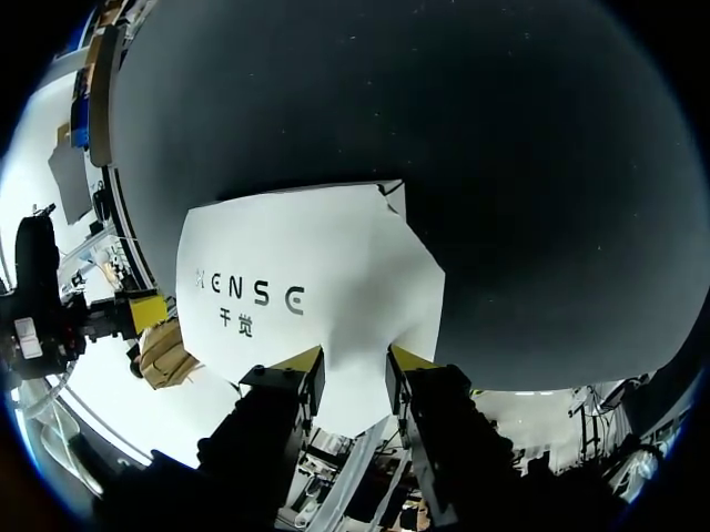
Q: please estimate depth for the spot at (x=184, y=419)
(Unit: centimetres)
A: 190.4
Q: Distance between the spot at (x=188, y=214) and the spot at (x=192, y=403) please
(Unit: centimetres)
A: 348.3
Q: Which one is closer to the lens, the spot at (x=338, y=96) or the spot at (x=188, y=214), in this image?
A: spot at (x=338, y=96)
